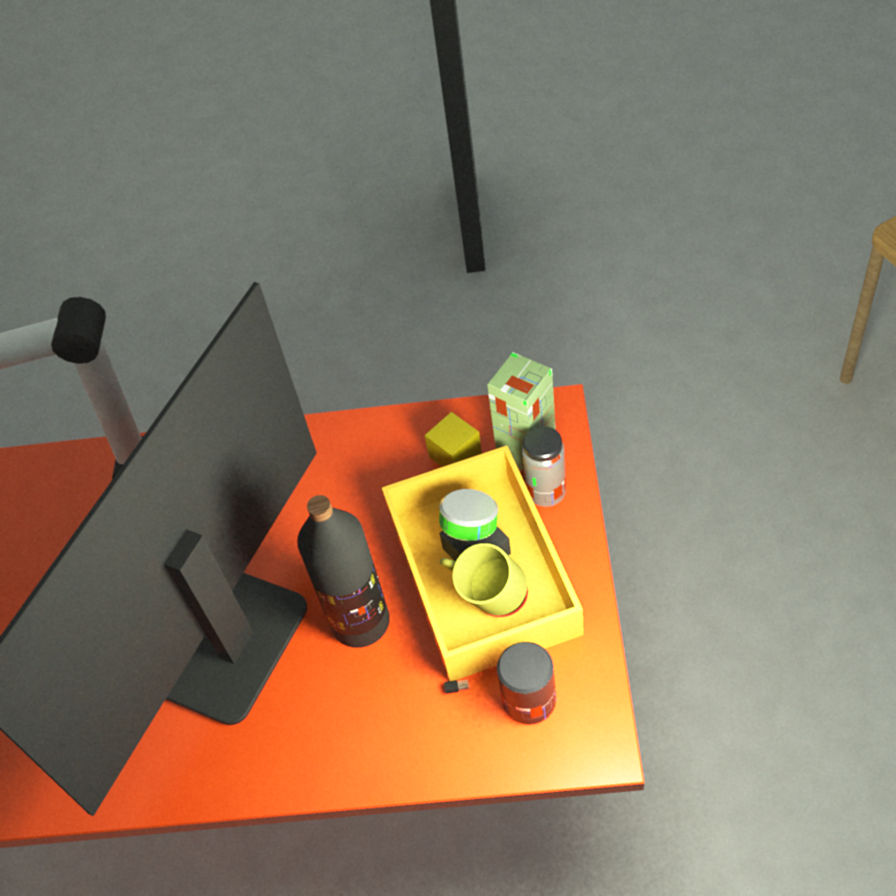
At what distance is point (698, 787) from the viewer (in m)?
2.241

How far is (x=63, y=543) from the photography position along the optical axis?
1879 millimetres

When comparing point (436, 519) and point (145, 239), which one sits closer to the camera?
point (436, 519)

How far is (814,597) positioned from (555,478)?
3.098ft

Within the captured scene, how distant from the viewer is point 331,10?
3.838 metres

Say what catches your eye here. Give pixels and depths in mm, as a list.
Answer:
- can (527,682): 1537 mm
- jar (544,466): 1728 mm

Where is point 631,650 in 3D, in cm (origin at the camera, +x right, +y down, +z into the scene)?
(37.2, 41.0, 241.9)

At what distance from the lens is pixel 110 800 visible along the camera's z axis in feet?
5.317

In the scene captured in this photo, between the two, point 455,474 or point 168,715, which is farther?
point 455,474

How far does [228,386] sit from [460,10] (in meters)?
2.608

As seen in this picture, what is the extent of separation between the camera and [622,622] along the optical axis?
2457 mm

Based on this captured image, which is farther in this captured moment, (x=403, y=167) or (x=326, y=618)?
(x=403, y=167)

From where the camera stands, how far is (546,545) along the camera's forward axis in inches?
67.10

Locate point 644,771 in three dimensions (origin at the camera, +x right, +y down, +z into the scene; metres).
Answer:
(0.375, 0.617, 2.269)

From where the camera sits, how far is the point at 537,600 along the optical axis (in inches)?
67.91

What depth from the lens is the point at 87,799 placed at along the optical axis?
4.911 feet

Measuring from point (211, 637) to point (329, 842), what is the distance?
2.550 feet

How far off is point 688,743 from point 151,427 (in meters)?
1.343
